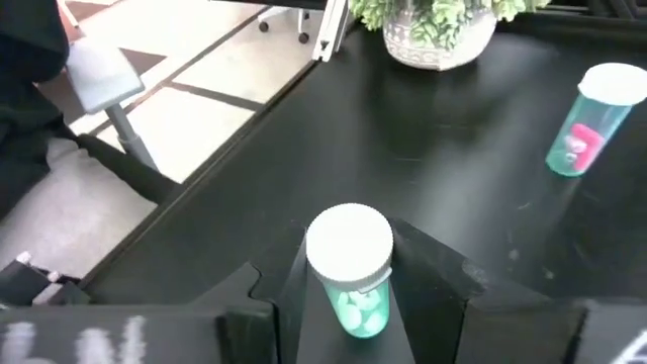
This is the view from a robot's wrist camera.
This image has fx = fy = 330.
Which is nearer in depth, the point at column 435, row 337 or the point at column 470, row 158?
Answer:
The point at column 435, row 337 is the nearer one.
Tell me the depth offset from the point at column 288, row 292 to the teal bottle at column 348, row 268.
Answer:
Around 2.0 cm deeper.
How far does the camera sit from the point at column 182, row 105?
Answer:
The camera is 147.1 cm from the point at column 182, row 105.
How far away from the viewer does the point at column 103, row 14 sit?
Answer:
About 247.9 cm from the camera.
